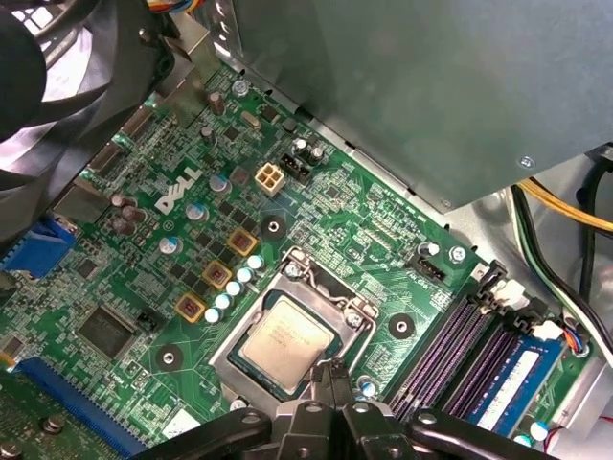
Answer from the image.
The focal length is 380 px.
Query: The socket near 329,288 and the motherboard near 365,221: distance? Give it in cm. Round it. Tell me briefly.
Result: 4 centimeters
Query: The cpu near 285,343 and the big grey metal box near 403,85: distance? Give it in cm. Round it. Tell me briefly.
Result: 11 centimeters
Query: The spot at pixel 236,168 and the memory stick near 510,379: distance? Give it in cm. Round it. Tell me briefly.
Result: 15 centimeters
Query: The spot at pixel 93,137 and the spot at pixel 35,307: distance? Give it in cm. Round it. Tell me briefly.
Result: 9 centimeters
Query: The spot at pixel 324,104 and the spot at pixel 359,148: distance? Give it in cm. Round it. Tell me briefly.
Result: 3 centimeters
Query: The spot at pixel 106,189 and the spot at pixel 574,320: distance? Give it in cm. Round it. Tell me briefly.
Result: 23 centimeters
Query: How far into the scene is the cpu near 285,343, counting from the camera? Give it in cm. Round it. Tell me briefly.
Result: Somewhere near 17 centimeters.
